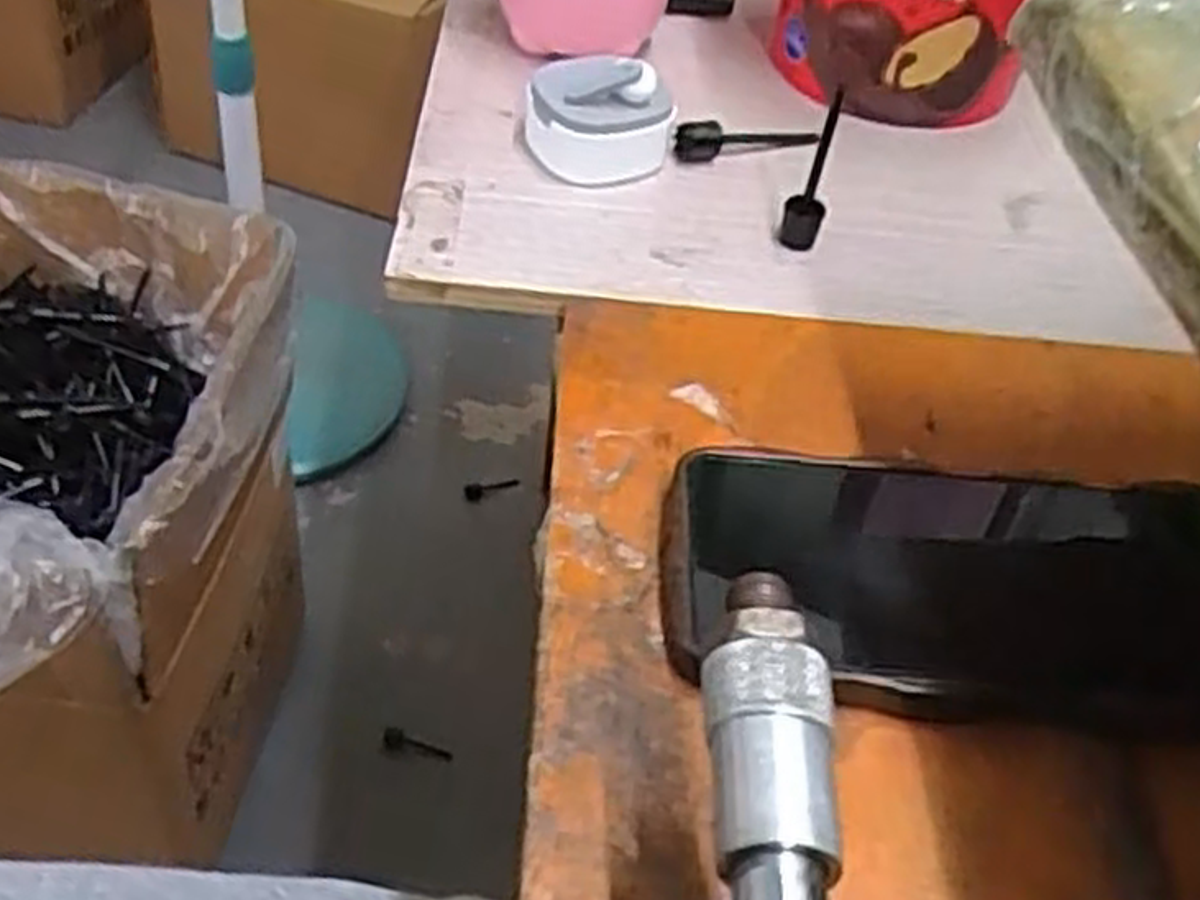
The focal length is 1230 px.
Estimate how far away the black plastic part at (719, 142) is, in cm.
50.4
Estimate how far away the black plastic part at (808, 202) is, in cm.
44.0
